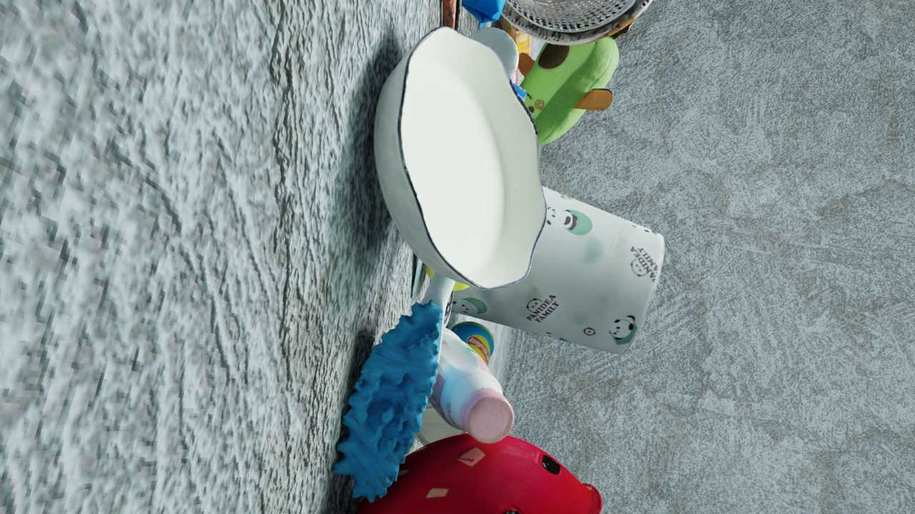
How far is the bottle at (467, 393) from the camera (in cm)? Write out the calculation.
Endpoints: (441, 338), (512, 427)
True span: about 10.5 cm
Apparent span = sqrt((512 - 441)^2 + (427 - 338)^2) = 114 px
Focal length: about 660 px
Distance = focal length * true span / apparent span = 660 * 10.5 / 114 = 60.8 cm
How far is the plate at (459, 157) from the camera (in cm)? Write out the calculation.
Endpoints: (444, 28), (476, 287)
True span: about 20.8 cm
Apparent span = sqrt((476 - 444)^2 + (287 - 28)^2) = 261 px
Distance = focal length * true span / apparent span = 660 * 20.8 / 261 = 52.6 cm
